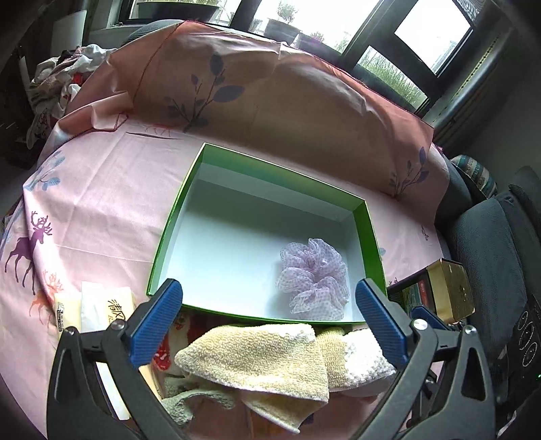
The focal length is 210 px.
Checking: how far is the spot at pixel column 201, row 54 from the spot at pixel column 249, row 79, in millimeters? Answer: It comes to 119 mm.
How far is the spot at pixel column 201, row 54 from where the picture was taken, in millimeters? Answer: Estimated at 302 mm.
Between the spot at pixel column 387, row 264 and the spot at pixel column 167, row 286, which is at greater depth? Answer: The spot at pixel column 387, row 264, by depth.
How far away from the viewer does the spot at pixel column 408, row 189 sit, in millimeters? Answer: Its depth is about 544 mm.
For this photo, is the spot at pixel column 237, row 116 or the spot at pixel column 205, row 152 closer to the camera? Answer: the spot at pixel column 205, row 152
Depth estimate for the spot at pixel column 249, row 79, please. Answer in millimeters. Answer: I'd estimate 351 mm.
